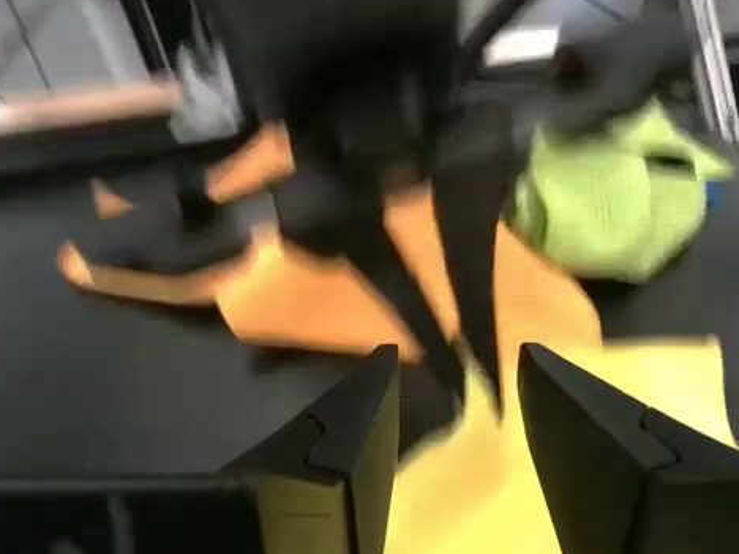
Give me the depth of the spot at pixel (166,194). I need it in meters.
0.394
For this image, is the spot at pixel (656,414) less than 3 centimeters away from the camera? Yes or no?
no
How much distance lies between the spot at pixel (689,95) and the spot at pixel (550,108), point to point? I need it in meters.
0.358
